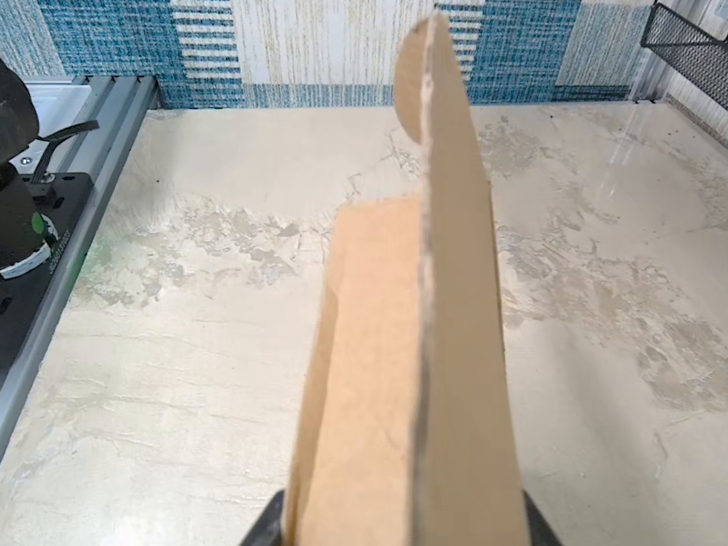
[request] depth of pixel (258, 135)
[reply] Roughly 51.1 centimeters.
[request] Which one is deeper in the image, pixel (232, 210) or pixel (281, 79)?
[reply] Pixel (281, 79).
[request] Is pixel (572, 234) in excess of 67 centimeters from the lens?
[reply] No.
[request] What's the spatial distance between pixel (79, 462) and pixel (632, 399)?
[reply] Roughly 34.5 centimeters.
[request] Next: pixel (144, 535) or pixel (632, 399), which is closer to the camera?
[reply] Pixel (144, 535).
[request] What is the distance between the camera and pixel (79, 462)?
[reply] Roughly 26.7 centimeters.
[request] how far between pixel (232, 210) and pixel (144, 535)
[reply] Roughly 25.4 centimeters.
